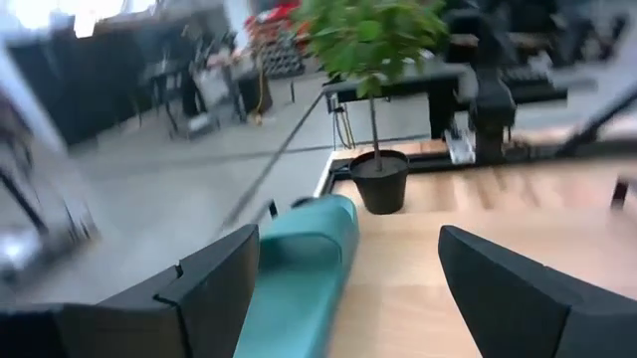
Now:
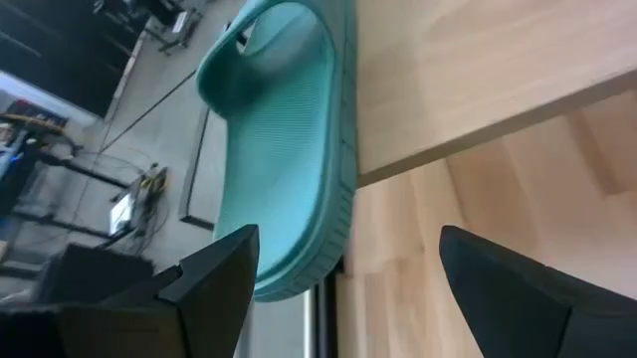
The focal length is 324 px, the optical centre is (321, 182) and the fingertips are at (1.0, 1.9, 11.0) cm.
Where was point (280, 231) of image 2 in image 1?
out of view
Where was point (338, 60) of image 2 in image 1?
[339, 281]
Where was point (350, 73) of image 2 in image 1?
[341, 290]
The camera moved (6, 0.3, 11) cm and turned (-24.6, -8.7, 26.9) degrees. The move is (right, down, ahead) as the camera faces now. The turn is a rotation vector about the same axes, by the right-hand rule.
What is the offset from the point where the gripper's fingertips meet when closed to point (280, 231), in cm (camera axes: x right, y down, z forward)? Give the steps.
In image 1: out of view, so can't triangulate
Depth by eye ≈ 14.5 cm
Right of the camera = (x - centre x) × depth / focal length = (280 - 321) × 14.5 / 324 = -1.8 cm
Down from the camera = (y - centre y) × depth / focal length = (231 - 182) × 14.5 / 324 = 2.2 cm
From the fingertips = (right, down, depth) - fingertips = (-1.8, 2.2, 14.5) - (1.0, 1.9, 11.0) = (-2.8, 0.3, 3.5) cm
Between the fingers? no
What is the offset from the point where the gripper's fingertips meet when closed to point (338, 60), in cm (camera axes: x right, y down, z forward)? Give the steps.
In image 1: (339, 281)
Lens distortion: small
Corrected for the turn = (339, 281) rotated by (24.6, 8.7, -26.9) degrees = (398, 114)
Shift in x = 398 - 338 = 60 px
Pixels from centre = 398 - 321 = 77 px
Depth = (focal length × move right - pixels from centre × move ahead) / shift = (324 × 6 - 77 × 11) / 60 = (1944 - 847) / 60 = 1097 / 60 = 18.3 cm
Right of the camera = (x - centre x) × depth / focal length = (338 - 321) × 18.3 / 324 = 1.0 cm
Down from the camera = (y - centre y) × depth / focal length = (60 - 182) × 18.3 / 324 = -6.9 cm
From the fingertips = (right, down, depth) - fingertips = (1.0, -6.9, 18.3) - (1.0, 1.9, 11.0) = (0.0, -8.8, 7.3) cm
Between the fingers? no
